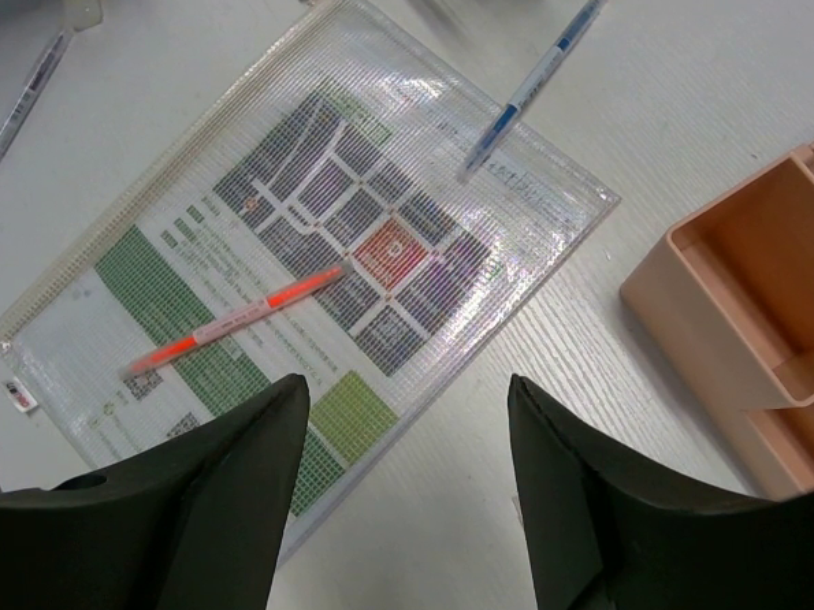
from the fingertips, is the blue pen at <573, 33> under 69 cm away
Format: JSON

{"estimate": true}

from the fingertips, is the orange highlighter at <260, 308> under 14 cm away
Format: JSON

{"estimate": false}

